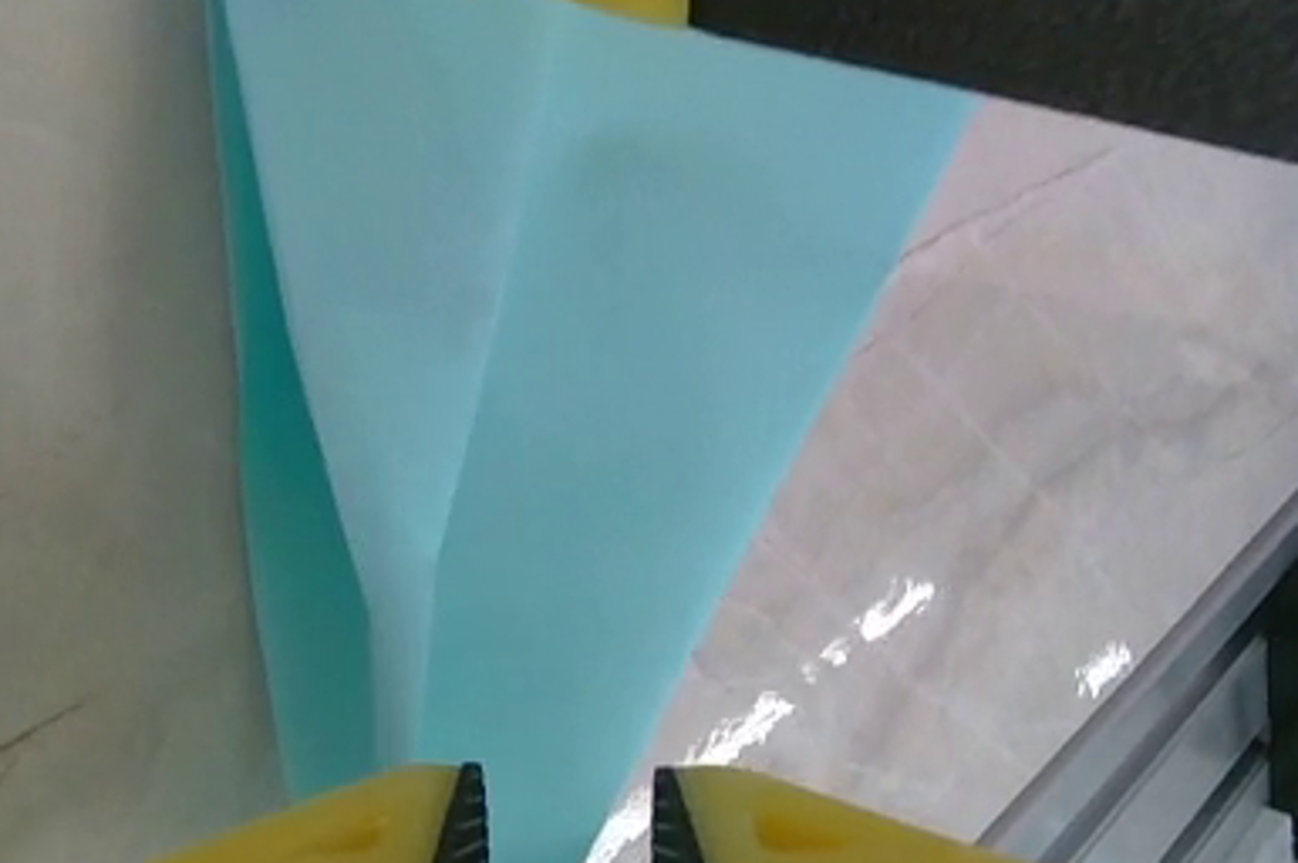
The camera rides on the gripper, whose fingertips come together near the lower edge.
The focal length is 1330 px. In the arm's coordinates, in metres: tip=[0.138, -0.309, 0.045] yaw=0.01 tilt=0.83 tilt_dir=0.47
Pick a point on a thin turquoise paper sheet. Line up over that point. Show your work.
Thin turquoise paper sheet: pixel (564, 251)
Going straight down, the gripper lands at: (321, 708)
Error right in the image ~ 0.028 m
Error up in the image ~ 0.039 m
Image right, in the arm's axes = (cos(yaw), sin(yaw)) = (cos(0.01), sin(0.01)) = (1.000, 0.010)
Image up, in the arm's axes = (-sin(yaw), cos(yaw)) = (-0.010, 1.000)
Move = error right * image right + error up * image up = 0.028 * (1.000, 0.010) + 0.039 * (-0.010, 1.000) = (0.028, 0.039) m
New position = tip + move = (0.138, -0.309) + (0.028, 0.039) = (0.166, -0.270) m
Length of the move = sqrt(0.028**2 + 0.039**2) = 0.048 m
Lined up to begin with (within 0.02 m)? 0.048 >= 0.02, so no
